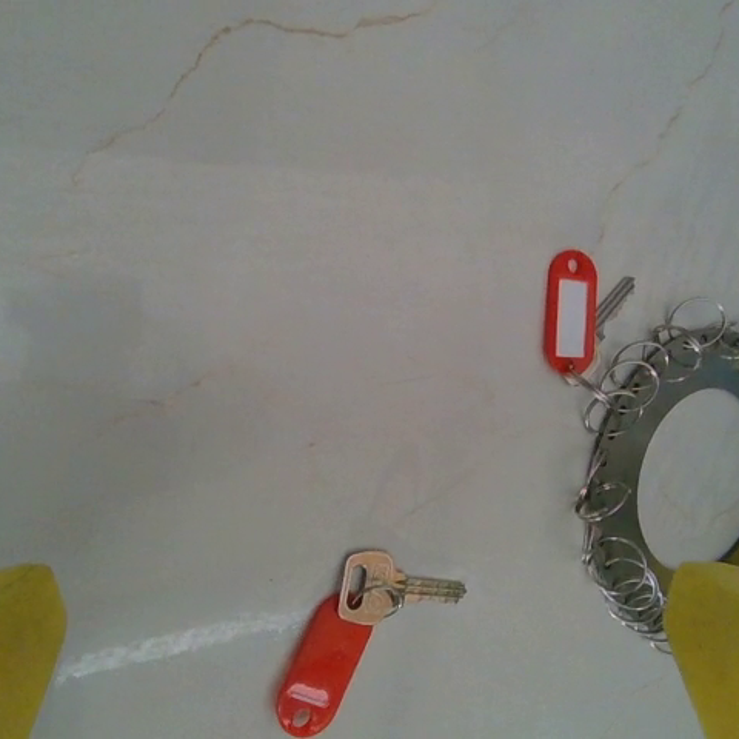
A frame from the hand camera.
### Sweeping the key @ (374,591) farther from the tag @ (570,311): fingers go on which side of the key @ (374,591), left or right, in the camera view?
right

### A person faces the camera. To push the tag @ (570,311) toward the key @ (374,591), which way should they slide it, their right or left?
right

